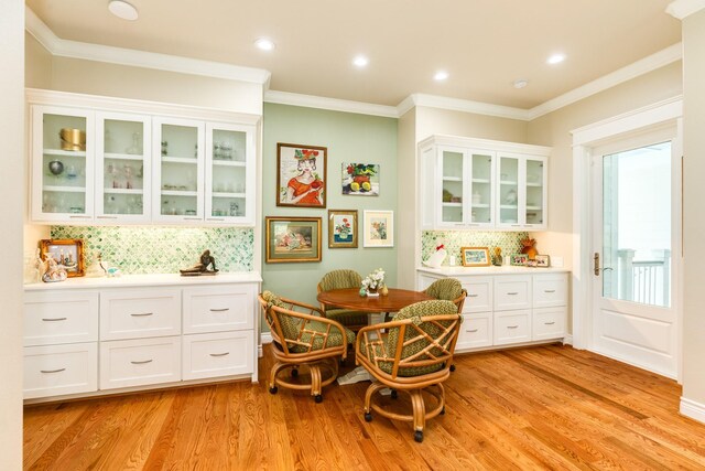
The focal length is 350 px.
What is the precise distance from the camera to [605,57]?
11.0ft

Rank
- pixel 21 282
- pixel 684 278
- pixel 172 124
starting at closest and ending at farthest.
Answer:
pixel 21 282, pixel 684 278, pixel 172 124

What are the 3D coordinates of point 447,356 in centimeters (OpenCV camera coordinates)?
(65, 82, 237)

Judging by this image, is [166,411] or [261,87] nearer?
[166,411]

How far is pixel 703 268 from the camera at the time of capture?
2453 millimetres

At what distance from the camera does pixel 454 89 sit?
13.5 feet

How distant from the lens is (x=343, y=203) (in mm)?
4418

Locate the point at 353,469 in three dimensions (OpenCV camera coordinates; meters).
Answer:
(0.00, 1.33, 1.99)

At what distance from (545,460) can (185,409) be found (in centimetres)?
248

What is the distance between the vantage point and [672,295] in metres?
3.28

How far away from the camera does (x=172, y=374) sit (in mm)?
2908

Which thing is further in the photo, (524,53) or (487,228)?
(487,228)

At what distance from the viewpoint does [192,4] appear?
8.58 feet

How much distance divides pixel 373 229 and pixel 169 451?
312cm

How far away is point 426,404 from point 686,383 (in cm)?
190

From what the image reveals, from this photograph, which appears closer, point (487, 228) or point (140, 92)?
point (140, 92)

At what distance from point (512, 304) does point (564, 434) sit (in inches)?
70.9

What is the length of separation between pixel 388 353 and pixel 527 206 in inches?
125

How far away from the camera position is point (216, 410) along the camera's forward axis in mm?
2639

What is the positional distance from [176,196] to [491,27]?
10.2 ft

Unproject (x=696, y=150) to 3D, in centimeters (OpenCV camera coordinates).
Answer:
(244, -60, 248)

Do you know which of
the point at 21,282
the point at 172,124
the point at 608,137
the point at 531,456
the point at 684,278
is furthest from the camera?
the point at 608,137

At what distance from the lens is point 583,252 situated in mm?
4051
